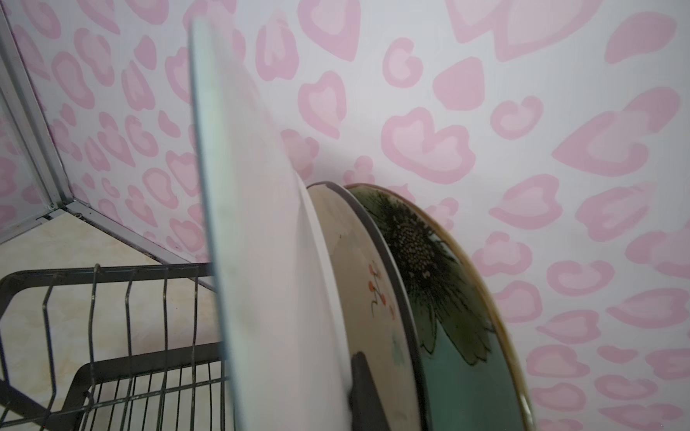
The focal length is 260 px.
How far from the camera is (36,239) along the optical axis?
1.386 ft

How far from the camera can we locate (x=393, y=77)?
0.266 metres

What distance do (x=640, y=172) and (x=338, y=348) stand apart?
32.9 centimetres

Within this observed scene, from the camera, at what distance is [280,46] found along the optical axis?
0.912ft

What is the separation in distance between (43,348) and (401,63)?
56.3cm

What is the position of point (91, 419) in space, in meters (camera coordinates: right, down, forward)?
(-0.312, 0.233, 0.298)

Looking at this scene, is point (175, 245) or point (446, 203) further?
point (175, 245)

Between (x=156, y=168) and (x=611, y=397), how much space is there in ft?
2.467

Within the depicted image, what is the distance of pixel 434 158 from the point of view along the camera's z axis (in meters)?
0.293

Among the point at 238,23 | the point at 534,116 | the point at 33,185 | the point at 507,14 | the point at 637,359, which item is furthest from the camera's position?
the point at 33,185

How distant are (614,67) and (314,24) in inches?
10.18

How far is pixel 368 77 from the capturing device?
271 millimetres

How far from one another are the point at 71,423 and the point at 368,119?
446 millimetres

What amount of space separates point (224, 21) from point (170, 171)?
234mm

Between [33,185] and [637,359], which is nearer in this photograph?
[637,359]

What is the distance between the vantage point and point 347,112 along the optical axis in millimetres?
293

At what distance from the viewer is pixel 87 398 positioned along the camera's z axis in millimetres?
282

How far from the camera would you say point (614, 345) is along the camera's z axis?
342mm

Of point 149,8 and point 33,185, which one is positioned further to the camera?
point 33,185

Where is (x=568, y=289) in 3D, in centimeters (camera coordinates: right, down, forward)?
(26.6, 8.3, 32.3)

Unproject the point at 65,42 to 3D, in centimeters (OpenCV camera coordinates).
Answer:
(-38.0, -21.9, 33.8)

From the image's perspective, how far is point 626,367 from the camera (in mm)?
352

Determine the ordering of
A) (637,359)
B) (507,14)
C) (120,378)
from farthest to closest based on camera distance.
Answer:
1. (637,359)
2. (120,378)
3. (507,14)
